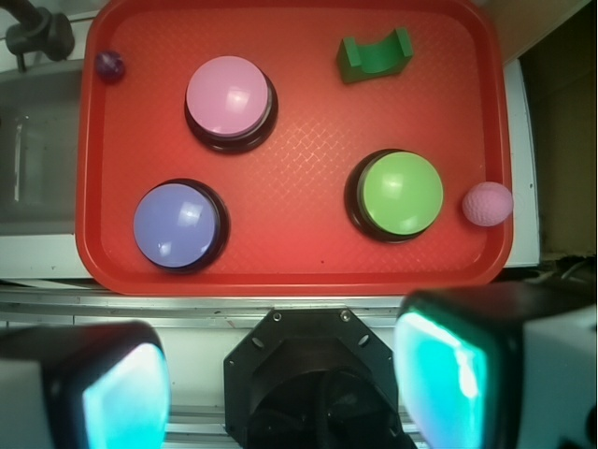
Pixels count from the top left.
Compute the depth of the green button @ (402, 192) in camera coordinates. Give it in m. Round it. 0.27 m
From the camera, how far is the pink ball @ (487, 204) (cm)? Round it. 26 cm
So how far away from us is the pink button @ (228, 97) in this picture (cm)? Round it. 27 cm
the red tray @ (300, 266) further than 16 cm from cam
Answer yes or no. yes
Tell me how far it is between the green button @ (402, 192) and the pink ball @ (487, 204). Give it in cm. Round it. 8 cm
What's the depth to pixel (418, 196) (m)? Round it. 0.27 m
